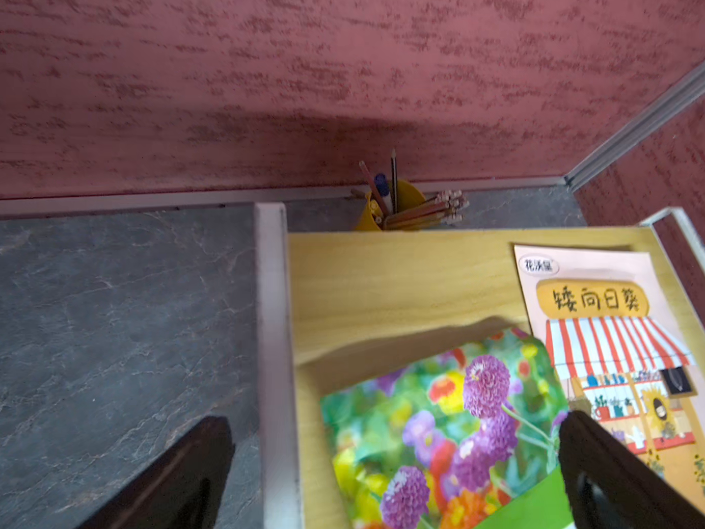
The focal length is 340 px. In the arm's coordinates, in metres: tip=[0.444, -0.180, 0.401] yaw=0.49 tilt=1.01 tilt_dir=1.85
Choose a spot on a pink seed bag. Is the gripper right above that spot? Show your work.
Pink seed bag: at (612, 350)
Going straight down, the gripper lands at: (355, 433)
Error right in the image ≈ 0.151 m
Error up in the image ≈ 0.041 m
Image right, in the arm's axes = (cos(yaw), sin(yaw)) = (cos(0.49), sin(0.49)) = (0.882, 0.471)
Image up, in the arm's axes = (-sin(yaw), cos(yaw)) = (-0.471, 0.882)
Move = error right × image right + error up × image up = 0.151 × (0.882, 0.471) + 0.041 × (-0.471, 0.882) = (0.114, 0.107) m
Goal = tip + move = (0.444, -0.180) + (0.114, 0.107) = (0.558, -0.073) m
Distance to move = √(0.114² + 0.107²) = 0.156 m
Lined up (within 0.02 m)? 0.156 ≥ 0.02, so no
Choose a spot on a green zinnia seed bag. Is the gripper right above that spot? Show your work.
Green zinnia seed bag: at (443, 440)
Going straight down, the gripper lands at: (355, 433)
Error right in the image ≈ 0.038 m
Error up in the image ≈ -0.002 m
Image right, in the arm's axes = (cos(yaw), sin(yaw)) = (cos(0.49), sin(0.49)) = (0.882, 0.471)
Image up, in the arm's axes = (-sin(yaw), cos(yaw)) = (-0.471, 0.882)
Move = error right × image right + error up × image up = 0.038 × (0.882, 0.471) + (-0.002) × (-0.471, 0.882) = (0.034, 0.016) m
Goal = tip + move = (0.444, -0.180) + (0.034, 0.016) = (0.478, -0.164) m
Distance to move = √(0.034² + 0.016²) = 0.038 m
Lined up (within 0.02 m)? 0.038 ≥ 0.02, so no
